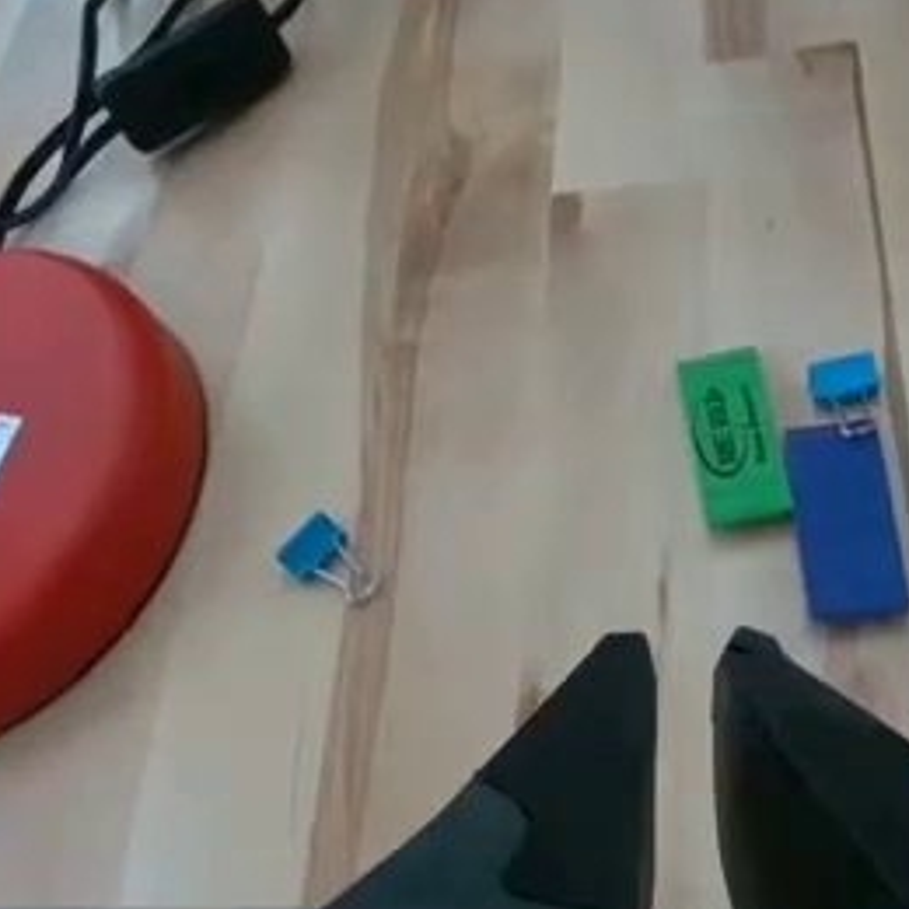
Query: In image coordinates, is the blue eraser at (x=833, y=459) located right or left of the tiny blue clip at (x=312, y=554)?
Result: right
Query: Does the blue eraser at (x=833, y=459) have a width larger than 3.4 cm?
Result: no
